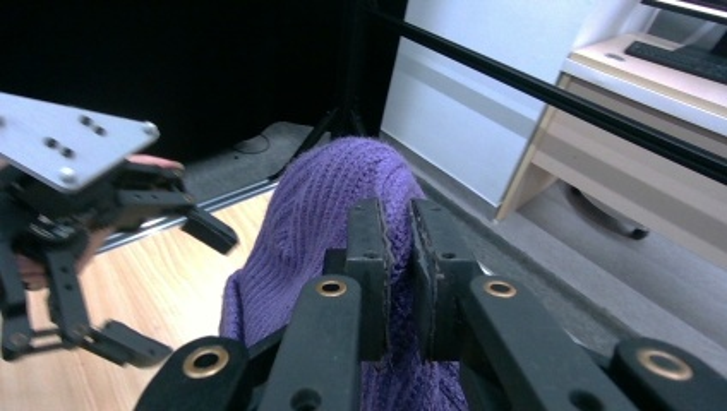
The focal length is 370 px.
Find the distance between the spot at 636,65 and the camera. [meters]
The camera is 1.108 meters from the spot at 636,65.
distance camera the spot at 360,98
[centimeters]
150.8 centimeters from the camera.
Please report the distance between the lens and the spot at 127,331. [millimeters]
198 millimeters, roughly.
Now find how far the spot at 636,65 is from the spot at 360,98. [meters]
I'd say 0.921 meters.
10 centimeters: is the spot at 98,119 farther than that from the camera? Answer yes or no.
Yes
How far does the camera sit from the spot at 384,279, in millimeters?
It's roughly 79 millimeters from the lens.
